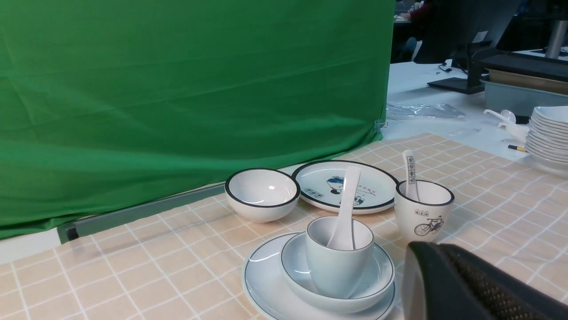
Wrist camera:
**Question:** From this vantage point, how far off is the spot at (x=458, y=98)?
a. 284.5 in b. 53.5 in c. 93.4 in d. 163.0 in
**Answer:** b.

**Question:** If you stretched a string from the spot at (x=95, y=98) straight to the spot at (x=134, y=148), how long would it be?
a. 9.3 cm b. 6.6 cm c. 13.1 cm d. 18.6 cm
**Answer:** a.

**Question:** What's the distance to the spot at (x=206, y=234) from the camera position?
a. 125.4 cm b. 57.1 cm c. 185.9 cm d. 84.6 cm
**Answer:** b.

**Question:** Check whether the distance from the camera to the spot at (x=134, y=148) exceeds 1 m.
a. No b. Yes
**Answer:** a.

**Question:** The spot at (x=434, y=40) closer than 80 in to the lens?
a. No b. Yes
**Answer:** b.

